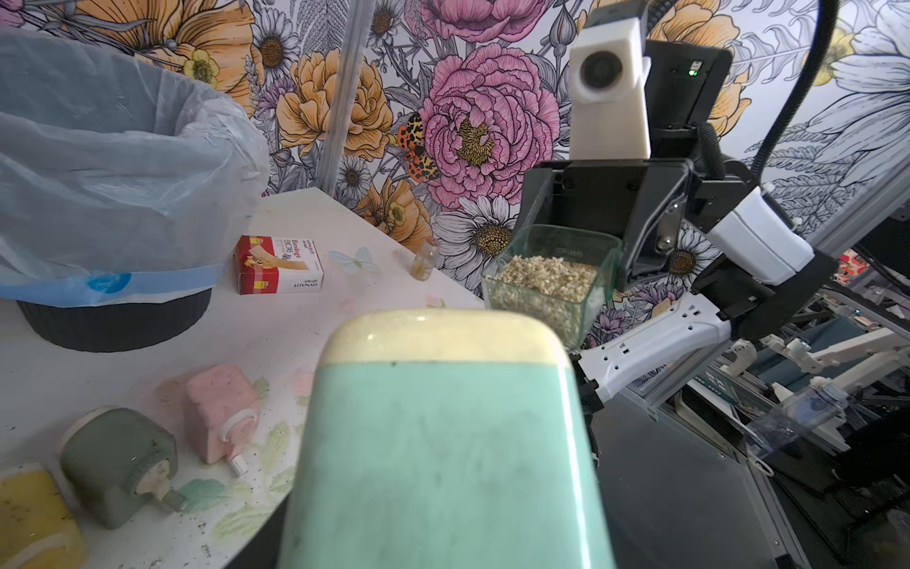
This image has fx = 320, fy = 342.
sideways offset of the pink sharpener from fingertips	232 mm to the left
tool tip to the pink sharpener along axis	181 mm
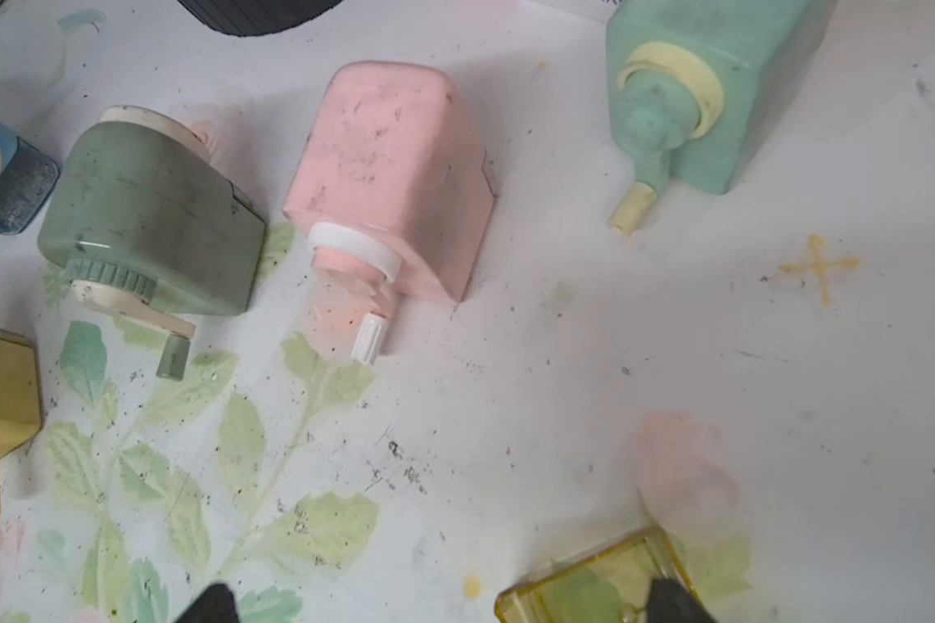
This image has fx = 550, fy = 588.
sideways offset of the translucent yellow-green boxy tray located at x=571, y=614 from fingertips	46 mm to the right
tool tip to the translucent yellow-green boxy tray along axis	65 mm
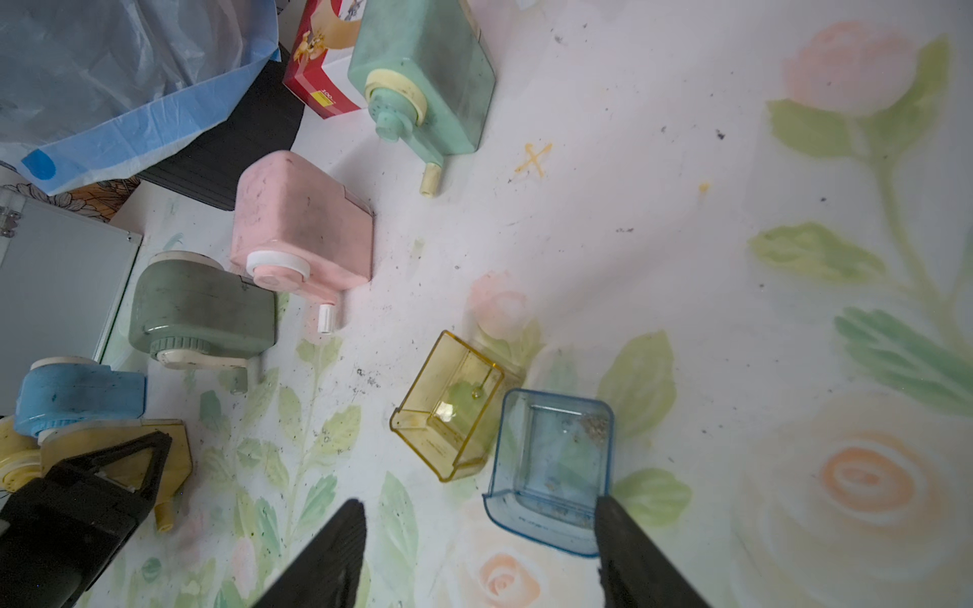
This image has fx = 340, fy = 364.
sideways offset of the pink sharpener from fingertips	109 mm to the left
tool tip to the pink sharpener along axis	147 mm
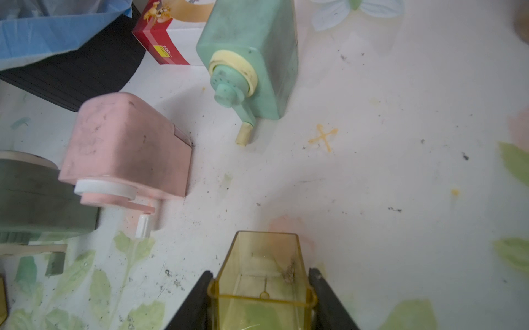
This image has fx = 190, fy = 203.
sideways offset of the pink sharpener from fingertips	89 mm to the left
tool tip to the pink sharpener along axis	51 mm
